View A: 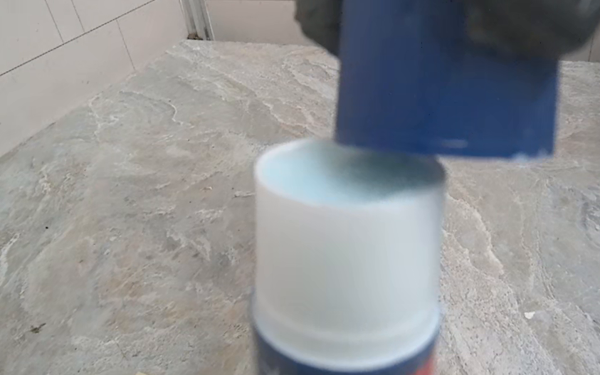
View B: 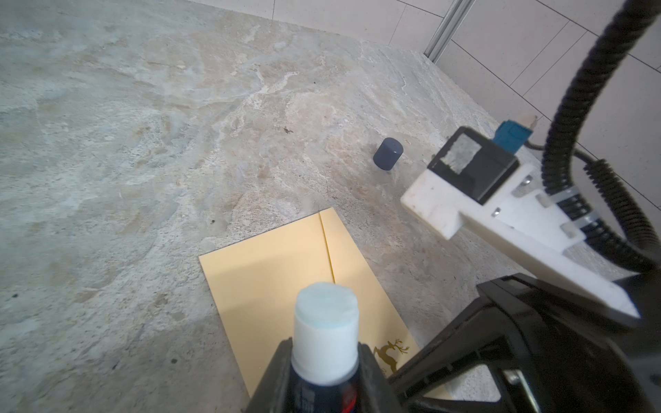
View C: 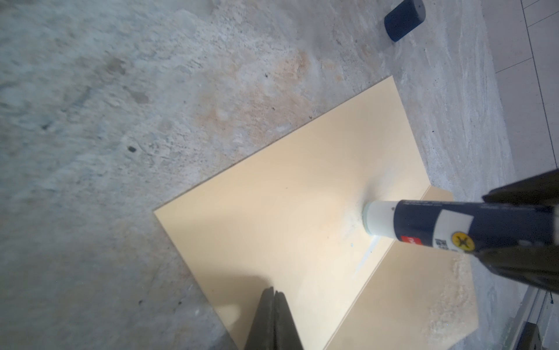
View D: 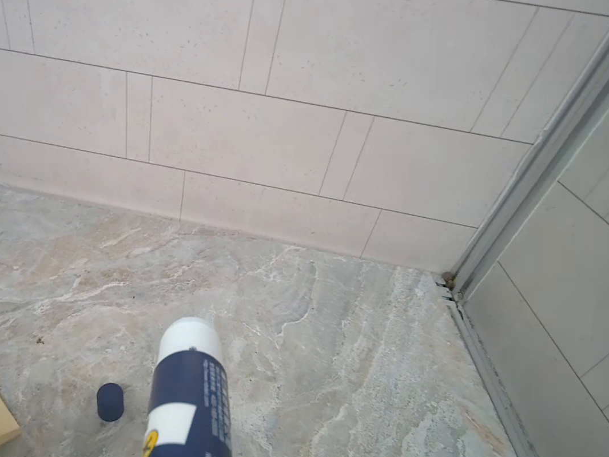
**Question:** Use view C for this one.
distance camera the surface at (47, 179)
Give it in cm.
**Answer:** 6.4

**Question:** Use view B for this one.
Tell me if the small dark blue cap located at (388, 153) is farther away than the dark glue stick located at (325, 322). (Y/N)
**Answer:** Y.

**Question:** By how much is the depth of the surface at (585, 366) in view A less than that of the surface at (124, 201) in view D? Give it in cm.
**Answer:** 33.4

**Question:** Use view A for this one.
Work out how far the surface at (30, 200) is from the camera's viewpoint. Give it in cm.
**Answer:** 51.8

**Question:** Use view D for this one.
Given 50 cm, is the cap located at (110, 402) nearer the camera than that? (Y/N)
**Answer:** Y.

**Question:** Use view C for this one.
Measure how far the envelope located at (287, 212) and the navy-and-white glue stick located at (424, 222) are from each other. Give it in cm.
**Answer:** 7.6

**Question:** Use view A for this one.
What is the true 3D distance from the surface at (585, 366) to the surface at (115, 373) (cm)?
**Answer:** 29.7

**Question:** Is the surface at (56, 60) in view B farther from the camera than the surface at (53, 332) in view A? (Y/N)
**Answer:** N.

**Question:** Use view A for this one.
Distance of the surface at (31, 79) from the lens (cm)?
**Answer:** 65.3

